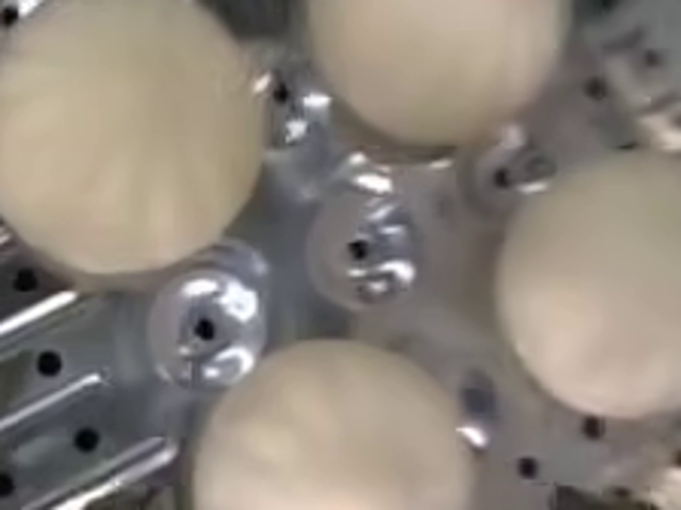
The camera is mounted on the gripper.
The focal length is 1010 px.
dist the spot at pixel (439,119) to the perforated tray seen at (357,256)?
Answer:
0.047 metres
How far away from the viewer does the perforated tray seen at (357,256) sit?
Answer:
0.296 metres
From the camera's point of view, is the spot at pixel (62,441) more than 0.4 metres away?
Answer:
no
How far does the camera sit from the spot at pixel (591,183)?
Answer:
0.276 metres
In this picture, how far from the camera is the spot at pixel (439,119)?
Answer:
0.280 metres
